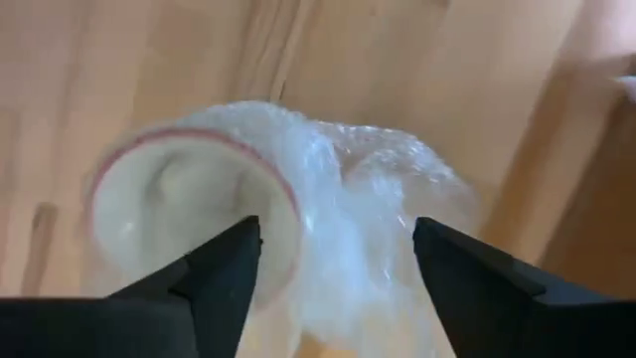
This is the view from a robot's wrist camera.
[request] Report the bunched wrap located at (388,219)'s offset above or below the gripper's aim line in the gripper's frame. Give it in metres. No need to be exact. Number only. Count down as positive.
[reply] 0.06
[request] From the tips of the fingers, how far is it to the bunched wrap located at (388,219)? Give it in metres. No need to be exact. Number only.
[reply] 0.14
